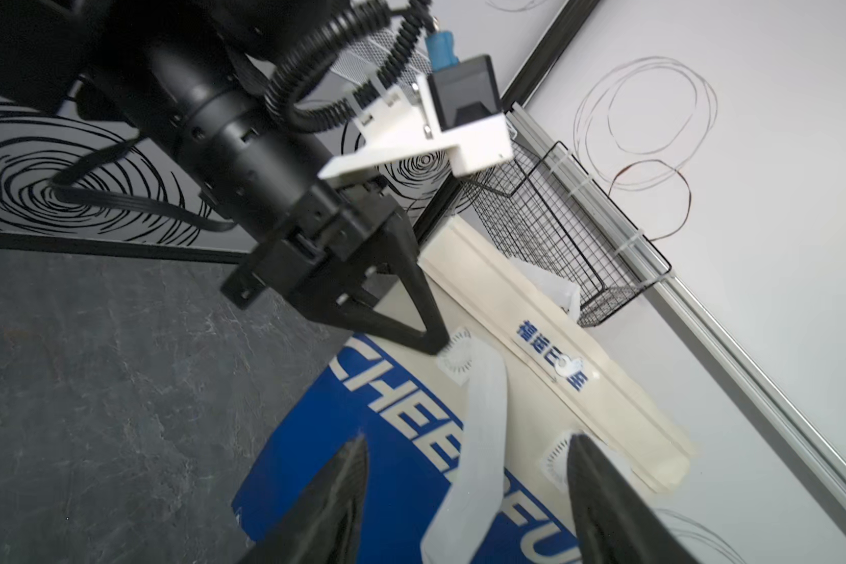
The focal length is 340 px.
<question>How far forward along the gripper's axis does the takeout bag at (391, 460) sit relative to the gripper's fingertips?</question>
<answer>7.3 cm</answer>
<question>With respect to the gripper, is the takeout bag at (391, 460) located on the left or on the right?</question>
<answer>left</answer>
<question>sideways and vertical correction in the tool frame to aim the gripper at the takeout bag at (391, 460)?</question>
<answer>4.8 cm to the left, 11.0 cm down</answer>
